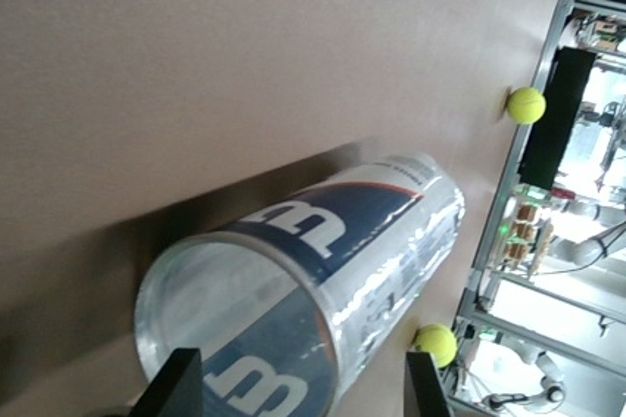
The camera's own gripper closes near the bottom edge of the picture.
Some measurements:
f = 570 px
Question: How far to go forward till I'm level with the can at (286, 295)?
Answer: Approximately 1.7 inches.

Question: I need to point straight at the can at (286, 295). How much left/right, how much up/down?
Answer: 0.3 inches to the left, 0.7 inches up.

